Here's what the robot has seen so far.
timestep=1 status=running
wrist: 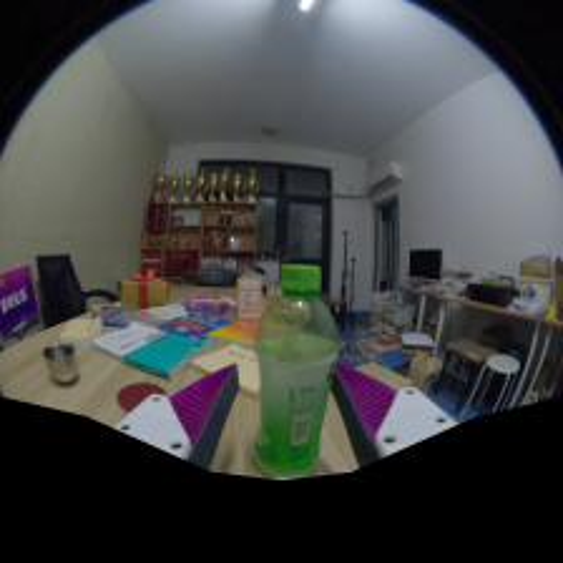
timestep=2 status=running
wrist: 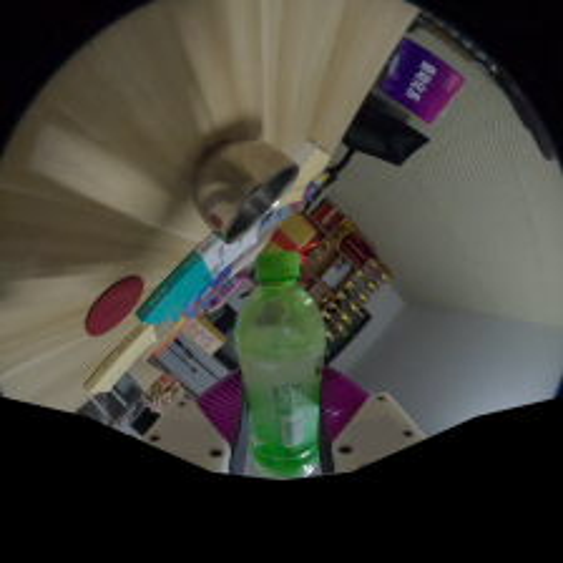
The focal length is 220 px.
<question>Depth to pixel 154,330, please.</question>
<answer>0.36 metres</answer>
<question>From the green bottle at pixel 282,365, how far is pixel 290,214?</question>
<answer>0.63 metres</answer>
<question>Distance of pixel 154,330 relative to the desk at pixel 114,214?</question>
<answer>0.32 metres</answer>
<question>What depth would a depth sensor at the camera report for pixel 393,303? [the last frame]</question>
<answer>3.52 metres</answer>
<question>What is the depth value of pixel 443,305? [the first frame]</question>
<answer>1.40 metres</answer>
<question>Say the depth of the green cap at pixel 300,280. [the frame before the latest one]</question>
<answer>0.12 metres</answer>
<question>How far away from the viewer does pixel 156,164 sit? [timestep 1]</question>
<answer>2.77 metres</answer>
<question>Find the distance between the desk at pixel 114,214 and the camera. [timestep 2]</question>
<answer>0.10 metres</answer>
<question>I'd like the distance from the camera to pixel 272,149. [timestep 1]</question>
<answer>3.28 metres</answer>
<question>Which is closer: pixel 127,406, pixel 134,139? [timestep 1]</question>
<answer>Pixel 127,406</answer>
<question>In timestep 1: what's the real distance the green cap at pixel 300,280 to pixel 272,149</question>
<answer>3.87 metres</answer>
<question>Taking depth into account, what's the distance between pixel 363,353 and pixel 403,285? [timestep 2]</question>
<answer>1.36 metres</answer>
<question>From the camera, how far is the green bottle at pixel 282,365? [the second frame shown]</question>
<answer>0.10 metres</answer>
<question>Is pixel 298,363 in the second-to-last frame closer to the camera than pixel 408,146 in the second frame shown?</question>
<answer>Yes</answer>
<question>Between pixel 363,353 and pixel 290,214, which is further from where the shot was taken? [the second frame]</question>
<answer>Pixel 363,353</answer>
